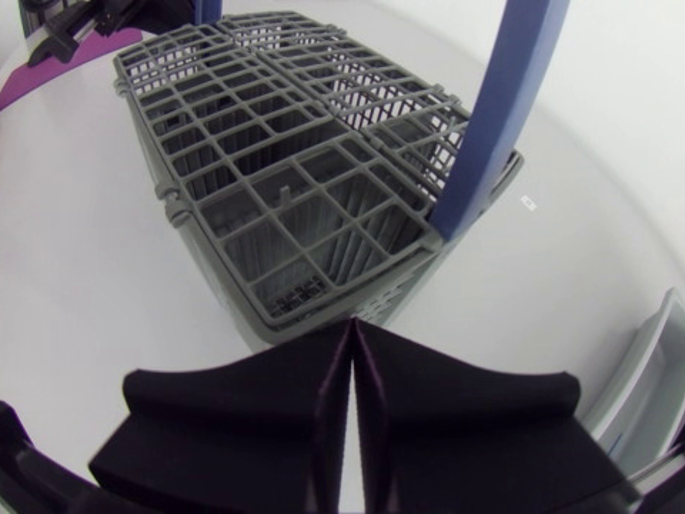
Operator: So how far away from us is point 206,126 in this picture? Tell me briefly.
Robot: Somewhere near 11 centimeters.
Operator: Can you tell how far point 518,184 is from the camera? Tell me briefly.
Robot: Somewhere near 32 centimeters.
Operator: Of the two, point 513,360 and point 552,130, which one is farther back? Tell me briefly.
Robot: Point 552,130, by depth.
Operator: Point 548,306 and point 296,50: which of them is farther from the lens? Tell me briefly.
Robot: Point 548,306 is further away.
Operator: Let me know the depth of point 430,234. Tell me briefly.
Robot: 10 centimeters or so.
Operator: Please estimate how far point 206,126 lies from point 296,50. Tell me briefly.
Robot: Estimated: 8 centimeters.
